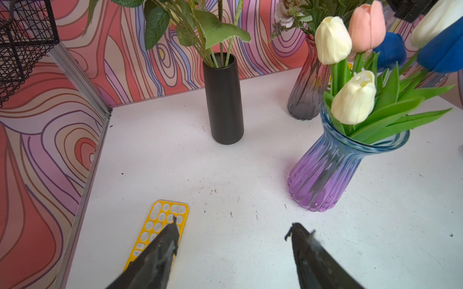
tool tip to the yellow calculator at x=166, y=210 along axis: 0.20m
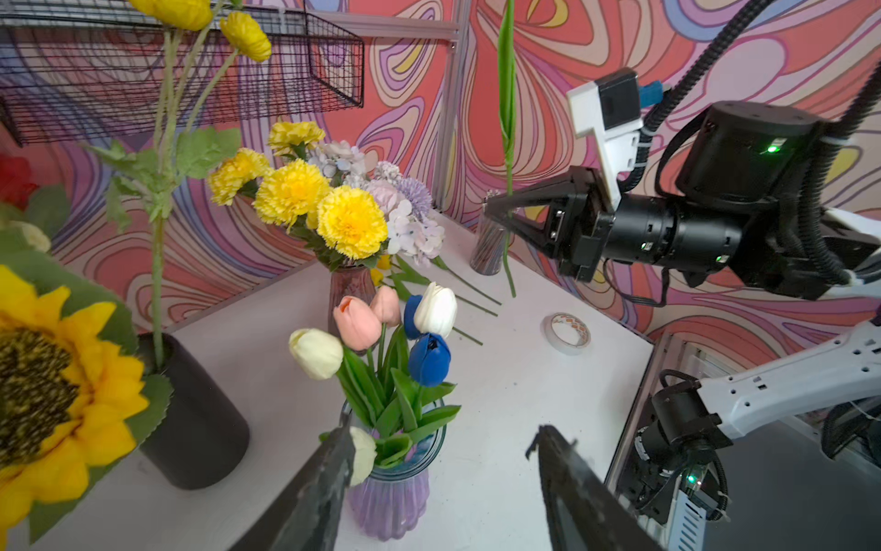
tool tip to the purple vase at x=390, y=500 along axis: 0.13m
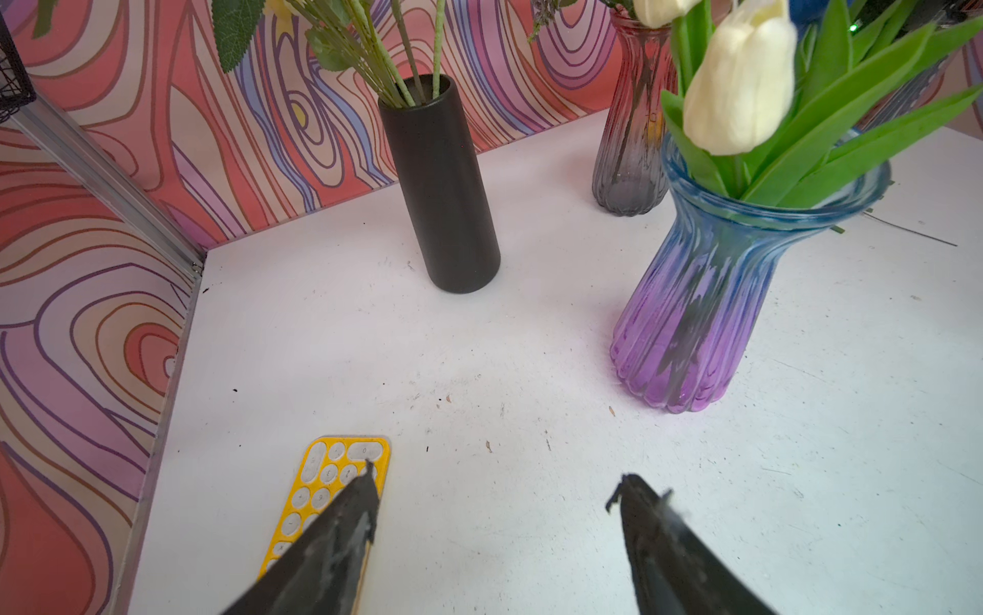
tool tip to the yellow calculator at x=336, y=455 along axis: 0.17m
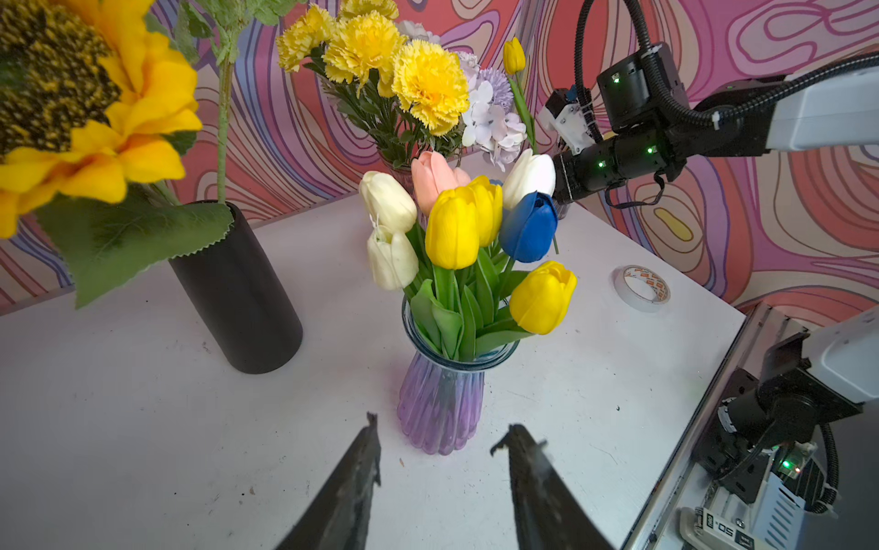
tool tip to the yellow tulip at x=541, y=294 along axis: 0.08m
